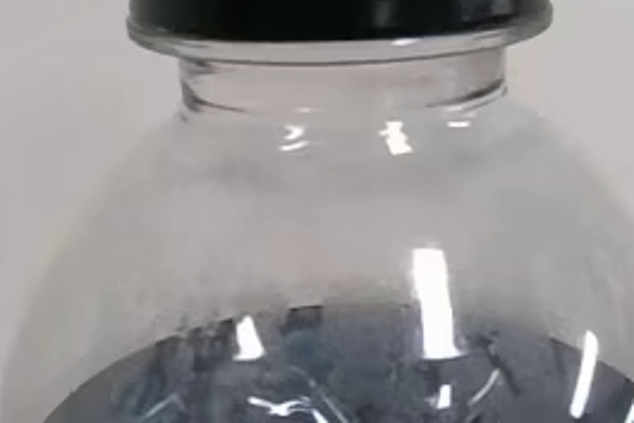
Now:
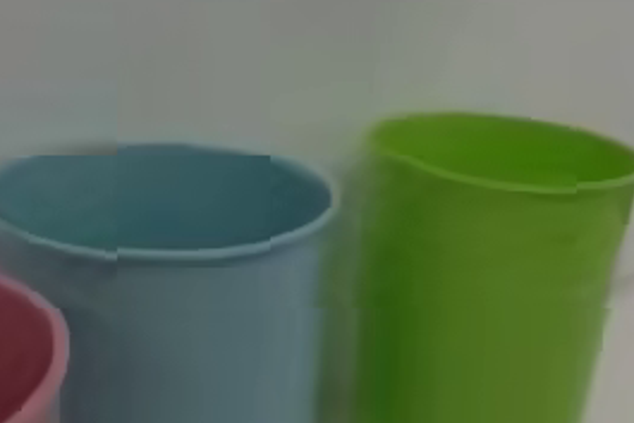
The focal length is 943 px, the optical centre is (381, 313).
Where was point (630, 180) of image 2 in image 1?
out of view
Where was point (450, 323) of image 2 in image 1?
out of view
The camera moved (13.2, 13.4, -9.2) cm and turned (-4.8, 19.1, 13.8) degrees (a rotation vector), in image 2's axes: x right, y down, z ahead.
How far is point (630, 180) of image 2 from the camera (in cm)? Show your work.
Match in image 1: out of view, so can't triangulate
Depth by eye ≈ 50.8 cm
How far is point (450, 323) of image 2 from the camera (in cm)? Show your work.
Match in image 1: out of view, so can't triangulate
Depth by eye ≈ 53.0 cm
